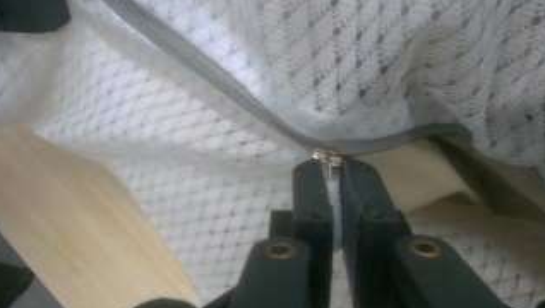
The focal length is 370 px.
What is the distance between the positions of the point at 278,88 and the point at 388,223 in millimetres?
66

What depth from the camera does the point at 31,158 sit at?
0.225 metres

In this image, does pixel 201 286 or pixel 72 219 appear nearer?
pixel 201 286

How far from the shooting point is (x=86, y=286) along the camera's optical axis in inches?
7.38

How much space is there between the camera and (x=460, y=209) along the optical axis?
0.445 feet

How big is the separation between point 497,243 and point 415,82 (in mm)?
72

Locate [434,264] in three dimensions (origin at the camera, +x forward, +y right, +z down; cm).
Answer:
(6.1, 2.8, 1.9)

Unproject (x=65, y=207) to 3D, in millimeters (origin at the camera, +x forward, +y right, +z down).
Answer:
(206, -111, 29)

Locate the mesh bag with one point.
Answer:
[492, 53]

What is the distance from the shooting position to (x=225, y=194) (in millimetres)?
156

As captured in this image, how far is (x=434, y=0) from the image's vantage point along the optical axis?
0.090 metres

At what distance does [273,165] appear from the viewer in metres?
0.133

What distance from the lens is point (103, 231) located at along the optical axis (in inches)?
7.65

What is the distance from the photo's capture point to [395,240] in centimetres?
7.1

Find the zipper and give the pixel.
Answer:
(218, 88)

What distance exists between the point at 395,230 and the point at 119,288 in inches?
6.12

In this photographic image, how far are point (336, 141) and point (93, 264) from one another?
0.487ft

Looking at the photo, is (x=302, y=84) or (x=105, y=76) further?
(x=105, y=76)

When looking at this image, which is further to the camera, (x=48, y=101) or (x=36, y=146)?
(x=36, y=146)

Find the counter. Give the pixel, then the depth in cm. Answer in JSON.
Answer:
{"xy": [47, 216], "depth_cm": 20.8}
